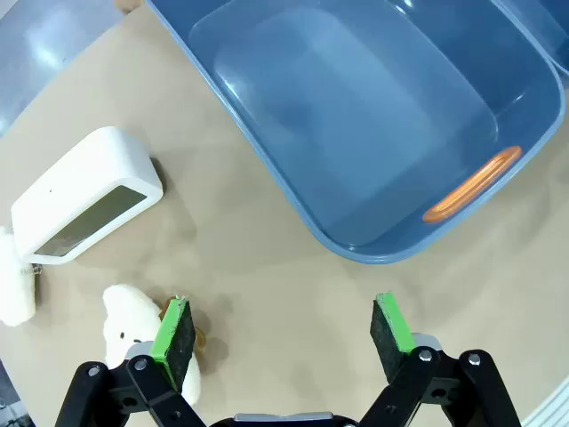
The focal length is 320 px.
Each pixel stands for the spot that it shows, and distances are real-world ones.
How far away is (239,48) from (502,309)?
1.061ft

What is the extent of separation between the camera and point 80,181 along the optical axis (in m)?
0.196

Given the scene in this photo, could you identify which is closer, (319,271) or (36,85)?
(319,271)

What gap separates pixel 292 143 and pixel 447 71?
157 millimetres

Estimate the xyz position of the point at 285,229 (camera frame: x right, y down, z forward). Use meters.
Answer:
(0.001, 0.009, 0.247)

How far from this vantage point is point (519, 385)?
0.683ft

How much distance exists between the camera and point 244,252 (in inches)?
9.76

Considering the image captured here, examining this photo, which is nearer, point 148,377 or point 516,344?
point 148,377

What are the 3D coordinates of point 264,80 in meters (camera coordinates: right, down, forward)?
(-0.017, -0.116, 0.255)

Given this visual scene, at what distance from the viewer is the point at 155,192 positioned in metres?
0.240

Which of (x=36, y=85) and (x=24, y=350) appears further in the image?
(x=36, y=85)

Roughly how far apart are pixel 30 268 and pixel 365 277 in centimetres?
32.1

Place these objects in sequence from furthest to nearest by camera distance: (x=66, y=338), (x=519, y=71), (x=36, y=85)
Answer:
(x=36, y=85) → (x=66, y=338) → (x=519, y=71)

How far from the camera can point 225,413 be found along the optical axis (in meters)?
0.235

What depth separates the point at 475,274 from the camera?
227mm

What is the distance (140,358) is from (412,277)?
20.3cm

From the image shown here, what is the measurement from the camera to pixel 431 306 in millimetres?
229

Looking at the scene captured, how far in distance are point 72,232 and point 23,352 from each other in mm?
202

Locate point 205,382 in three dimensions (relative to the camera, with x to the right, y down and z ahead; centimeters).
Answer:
(-6.5, 13.7, 23.9)

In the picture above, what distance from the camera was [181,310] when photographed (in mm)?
125

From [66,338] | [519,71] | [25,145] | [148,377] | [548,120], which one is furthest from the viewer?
[25,145]

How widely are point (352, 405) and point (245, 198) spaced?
0.617 feet

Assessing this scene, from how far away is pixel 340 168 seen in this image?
0.240 meters
